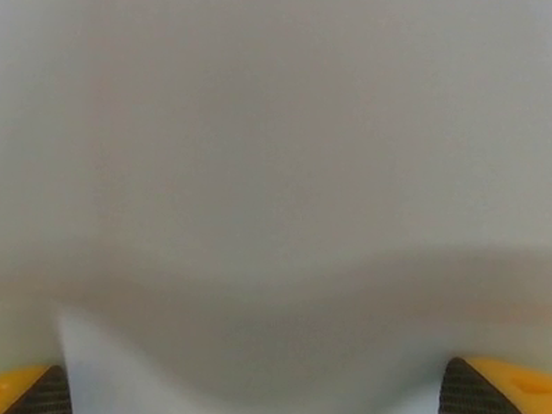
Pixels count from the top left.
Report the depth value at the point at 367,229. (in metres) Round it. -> Estimated at 0.09 m.
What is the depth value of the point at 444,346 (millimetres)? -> The depth is 94 mm.
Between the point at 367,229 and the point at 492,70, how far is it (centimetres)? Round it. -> It's about 3 cm.
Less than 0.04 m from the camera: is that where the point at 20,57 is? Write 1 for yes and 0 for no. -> 0
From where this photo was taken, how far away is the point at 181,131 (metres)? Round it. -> 0.08 m or so.
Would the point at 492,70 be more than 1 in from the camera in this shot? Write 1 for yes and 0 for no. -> 1
